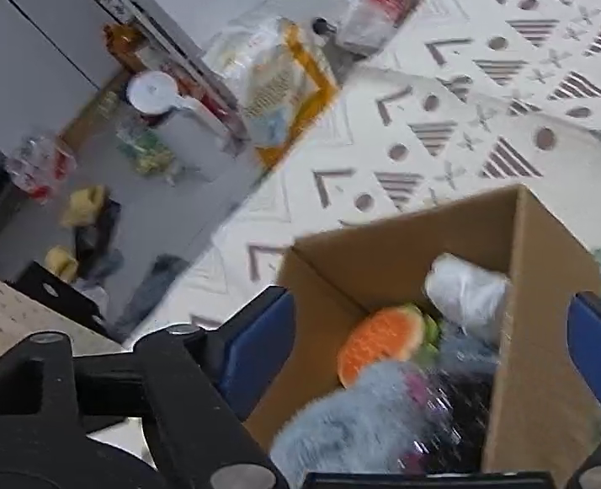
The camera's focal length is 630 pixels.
Seen from the camera, pixel 157,64 lies at a depth of 1.79 meters.
Measured from the camera, the closer of pixel 57,178 and pixel 229,115 is pixel 229,115.
Along the camera's viewing axis, pixel 89,13 is 2.26 meters out.
The distance from pixel 157,64 to pixel 229,115 is 0.38 meters.
